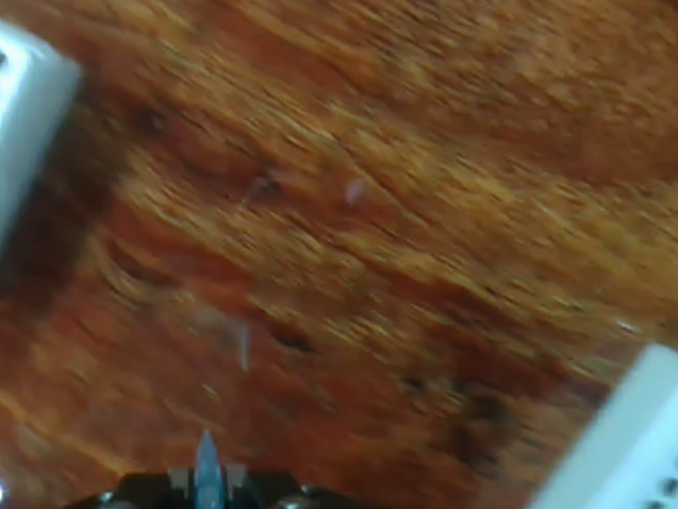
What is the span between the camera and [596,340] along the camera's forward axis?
41.7cm

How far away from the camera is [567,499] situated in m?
0.397

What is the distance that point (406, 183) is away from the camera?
1.340ft

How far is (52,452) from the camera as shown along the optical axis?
0.418 m

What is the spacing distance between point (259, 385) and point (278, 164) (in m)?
0.099

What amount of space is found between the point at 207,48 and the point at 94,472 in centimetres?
19.8

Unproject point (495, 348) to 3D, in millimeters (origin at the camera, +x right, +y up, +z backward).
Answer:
(67, -40, -417)

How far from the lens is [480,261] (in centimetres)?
41.3

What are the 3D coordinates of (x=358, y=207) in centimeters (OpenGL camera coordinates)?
(0.8, 2.0, -40.9)

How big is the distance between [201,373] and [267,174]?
9.4cm

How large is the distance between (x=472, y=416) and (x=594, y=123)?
135 millimetres

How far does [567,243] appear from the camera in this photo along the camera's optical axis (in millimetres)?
413

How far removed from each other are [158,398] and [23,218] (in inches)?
3.99

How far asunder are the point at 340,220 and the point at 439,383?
0.083 metres

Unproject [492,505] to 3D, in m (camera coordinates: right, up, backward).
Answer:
(0.066, -0.109, -0.424)

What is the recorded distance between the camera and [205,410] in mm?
417

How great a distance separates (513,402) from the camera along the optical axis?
41.9 cm

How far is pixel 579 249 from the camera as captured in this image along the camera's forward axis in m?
0.413
